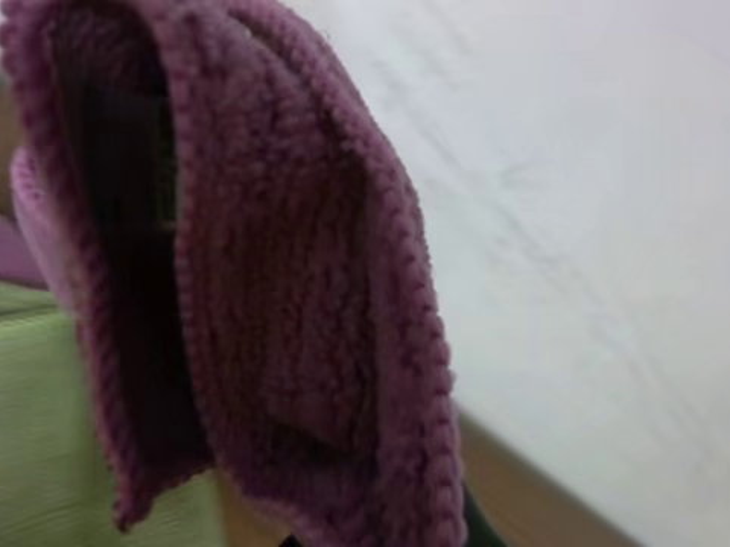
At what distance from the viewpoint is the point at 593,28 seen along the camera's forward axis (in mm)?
192

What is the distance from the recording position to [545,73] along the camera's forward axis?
21.2 cm

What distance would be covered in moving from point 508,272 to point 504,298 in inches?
1.14

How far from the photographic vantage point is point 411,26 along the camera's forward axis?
8.47 inches

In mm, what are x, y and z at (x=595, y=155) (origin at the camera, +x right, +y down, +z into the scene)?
(112, -58, 235)

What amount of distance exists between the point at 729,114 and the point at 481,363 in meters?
0.263

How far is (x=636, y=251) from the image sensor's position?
0.271 m

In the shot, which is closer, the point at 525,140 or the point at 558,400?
the point at 525,140

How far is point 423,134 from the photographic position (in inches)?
10.01

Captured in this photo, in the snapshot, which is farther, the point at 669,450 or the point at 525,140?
the point at 669,450

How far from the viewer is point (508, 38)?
206 millimetres

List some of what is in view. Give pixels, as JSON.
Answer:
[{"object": "cloth", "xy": [282, 274]}]

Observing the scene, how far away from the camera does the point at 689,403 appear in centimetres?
36.8

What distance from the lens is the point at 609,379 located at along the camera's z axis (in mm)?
377

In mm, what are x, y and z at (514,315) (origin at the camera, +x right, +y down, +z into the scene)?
(108, 30, 350)

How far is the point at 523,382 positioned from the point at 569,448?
5.52 inches

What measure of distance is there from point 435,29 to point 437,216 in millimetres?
112

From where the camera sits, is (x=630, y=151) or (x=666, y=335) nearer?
(x=630, y=151)
